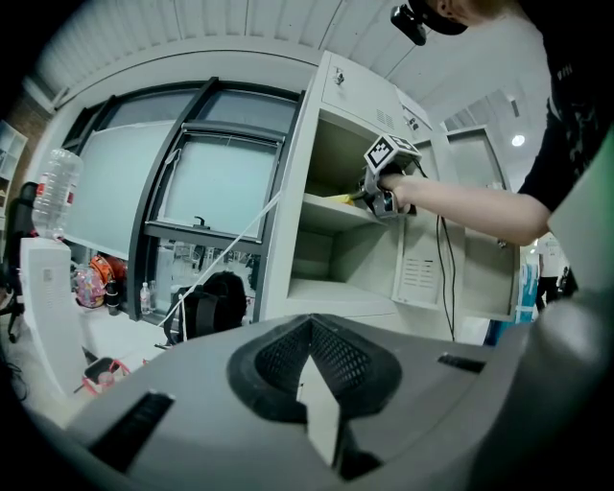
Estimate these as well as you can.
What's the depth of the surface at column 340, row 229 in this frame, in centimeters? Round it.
The camera is 59 cm from the surface at column 340, row 229.

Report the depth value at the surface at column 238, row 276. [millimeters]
I'd say 1063 mm.

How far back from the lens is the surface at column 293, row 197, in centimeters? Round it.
24 cm.

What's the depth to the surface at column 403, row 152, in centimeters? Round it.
Around 21 cm.

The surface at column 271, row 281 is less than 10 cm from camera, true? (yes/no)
no

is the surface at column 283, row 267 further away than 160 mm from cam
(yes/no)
yes

